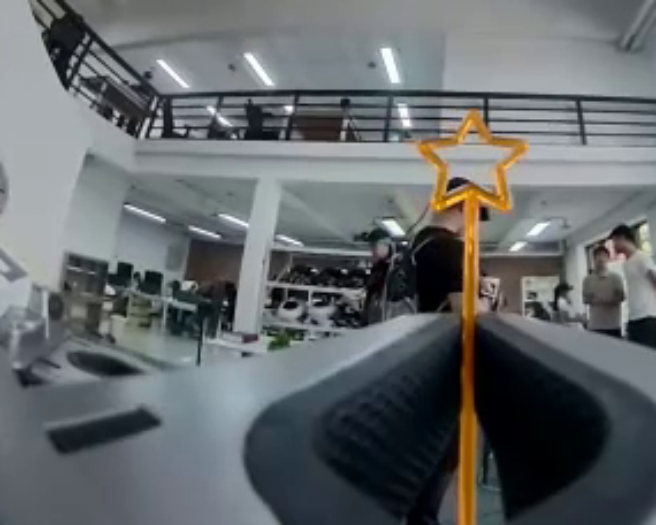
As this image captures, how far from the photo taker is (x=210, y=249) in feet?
31.495

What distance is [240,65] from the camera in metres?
7.483

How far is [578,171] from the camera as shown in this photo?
3242 millimetres

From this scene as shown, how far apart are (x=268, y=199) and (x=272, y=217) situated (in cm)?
23.5

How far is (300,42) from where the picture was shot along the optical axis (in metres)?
6.255

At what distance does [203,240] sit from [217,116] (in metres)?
4.898

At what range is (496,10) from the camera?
3.862 metres

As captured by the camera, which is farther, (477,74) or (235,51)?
(235,51)

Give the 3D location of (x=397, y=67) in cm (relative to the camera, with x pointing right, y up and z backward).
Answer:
(119.4, 385.0, -621.8)

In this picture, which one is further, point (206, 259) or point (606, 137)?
point (206, 259)

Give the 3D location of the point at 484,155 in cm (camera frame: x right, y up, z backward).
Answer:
(176.1, 118.1, -360.5)

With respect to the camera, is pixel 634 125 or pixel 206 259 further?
pixel 206 259

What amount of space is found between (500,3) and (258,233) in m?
4.874

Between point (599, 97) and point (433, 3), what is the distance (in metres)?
3.011

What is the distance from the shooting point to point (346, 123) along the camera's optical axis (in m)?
4.609

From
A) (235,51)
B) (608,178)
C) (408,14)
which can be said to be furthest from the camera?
(235,51)

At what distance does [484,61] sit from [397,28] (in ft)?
4.931

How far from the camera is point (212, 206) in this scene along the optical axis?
735.5 centimetres

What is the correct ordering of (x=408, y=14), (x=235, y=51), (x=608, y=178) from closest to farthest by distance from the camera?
(x=608, y=178) < (x=408, y=14) < (x=235, y=51)

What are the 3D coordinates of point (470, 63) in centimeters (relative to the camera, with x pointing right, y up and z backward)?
(189.8, 278.0, -408.2)

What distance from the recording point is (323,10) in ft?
15.915

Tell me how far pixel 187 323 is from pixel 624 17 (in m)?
11.093

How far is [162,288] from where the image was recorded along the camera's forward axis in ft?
29.669
